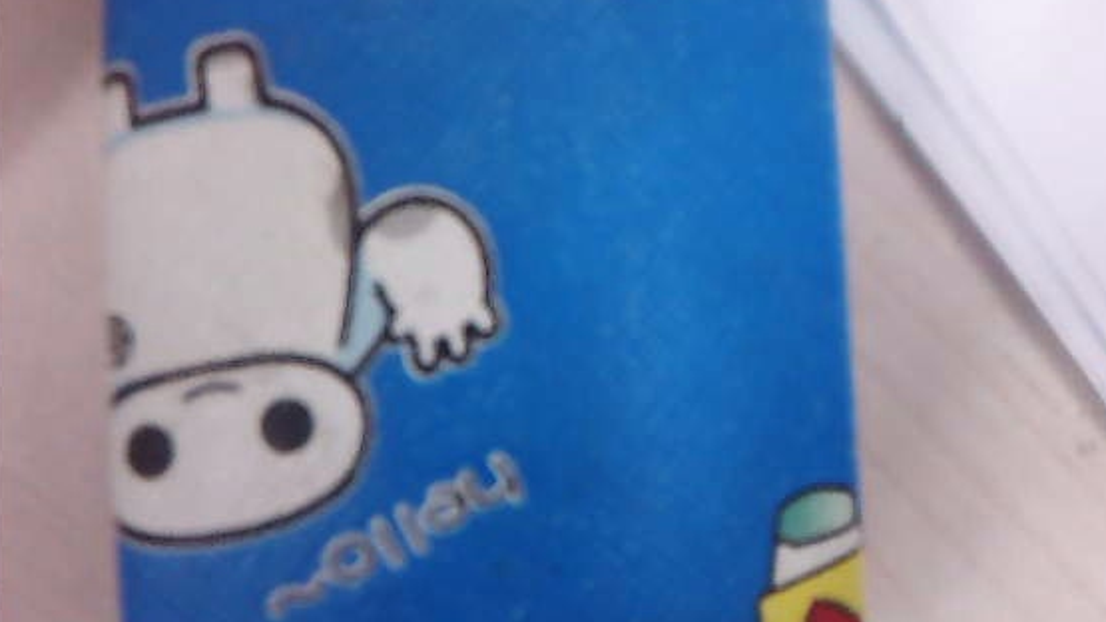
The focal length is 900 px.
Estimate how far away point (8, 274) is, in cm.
11.8
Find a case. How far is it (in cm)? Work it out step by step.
Location: (586, 244)
Edges: (106, 326), (847, 319)
Size in the image = sqrt((847 - 106)^2 + (326 - 319)^2) = 741 px
True size: about 6.1 cm
Distance from the camera = focal length * true size / size in the image = 900 * 6.1 / 741 = 7.4 cm
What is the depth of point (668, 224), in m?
0.078
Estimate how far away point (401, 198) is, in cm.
7.6
